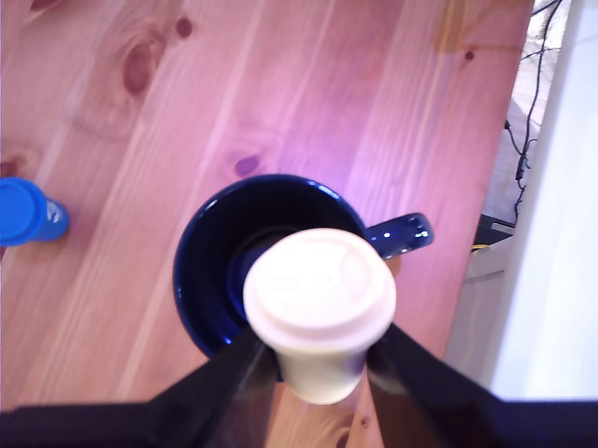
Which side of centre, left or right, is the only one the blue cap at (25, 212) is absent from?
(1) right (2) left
(1) right
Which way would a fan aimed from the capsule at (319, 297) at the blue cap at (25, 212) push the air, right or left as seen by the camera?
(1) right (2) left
(2) left
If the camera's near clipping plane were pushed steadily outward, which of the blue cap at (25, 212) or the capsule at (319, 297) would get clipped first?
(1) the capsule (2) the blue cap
(1) the capsule
